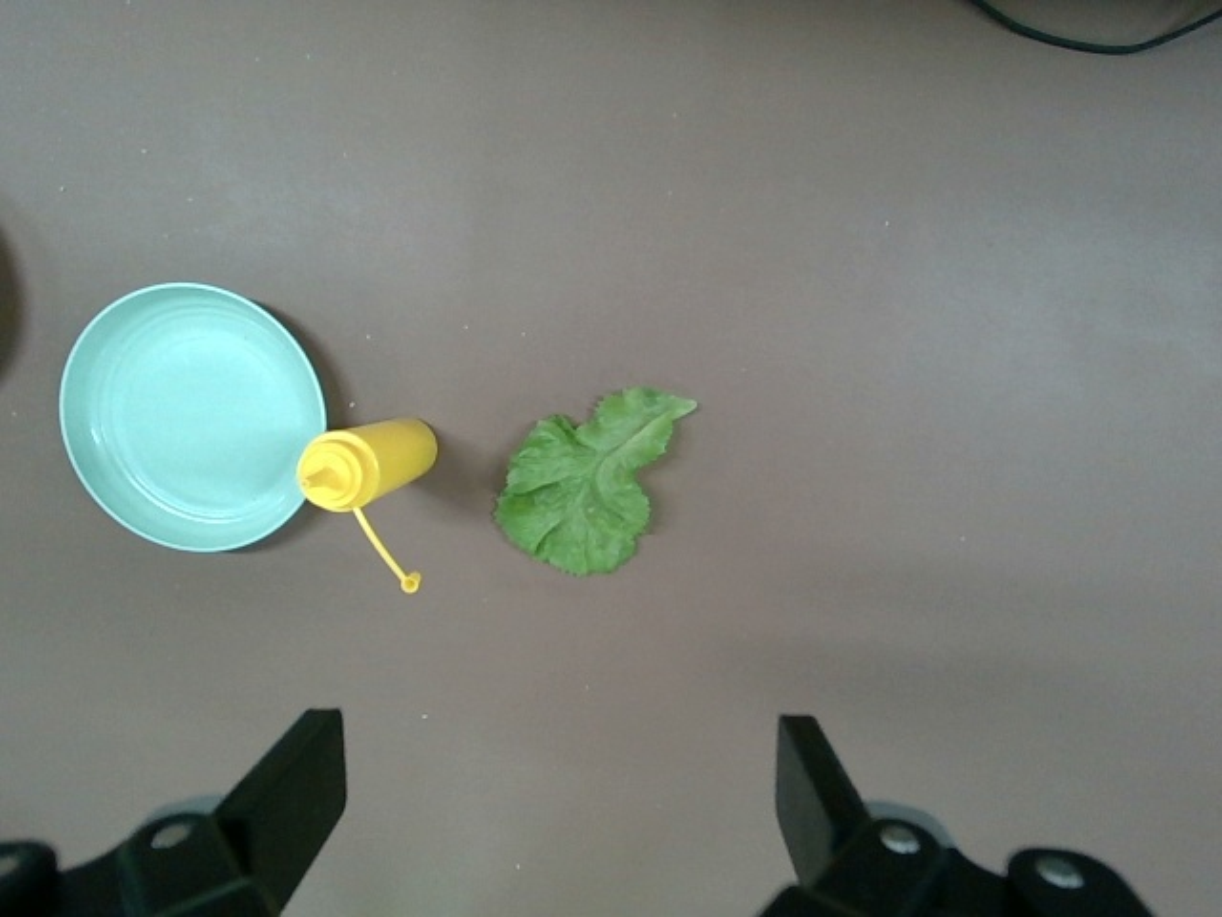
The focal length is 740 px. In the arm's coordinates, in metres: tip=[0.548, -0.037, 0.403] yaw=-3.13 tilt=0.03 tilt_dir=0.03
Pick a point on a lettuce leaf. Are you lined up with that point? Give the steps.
Lettuce leaf: at (583, 484)
Where the gripper would land: (609, 481)
Error right in the picture ≈ -0.020 m
Error up in the picture ≈ -0.002 m
Picture right, in the arm's axes = (cos(yaw), sin(yaw)) = (cos(-3.13), sin(-3.13)) = (-1.000, -0.012)
Picture up, in the arm's axes = (-sin(yaw), cos(yaw)) = (0.012, -1.000)
Move = error right · picture right + error up · picture up = -0.020 · (-1.000, -0.012) + (-0.002) · (0.012, -1.000) = (0.020, 0.002) m
Target = tip + move = (0.548, -0.037) + (0.020, 0.002) = (0.568, -0.035) m
Length of the move = √(0.020² + 0.002²) = 0.02010 m
Lined up (within 0.02 m)? 0.02010 ≥ 0.02, so no
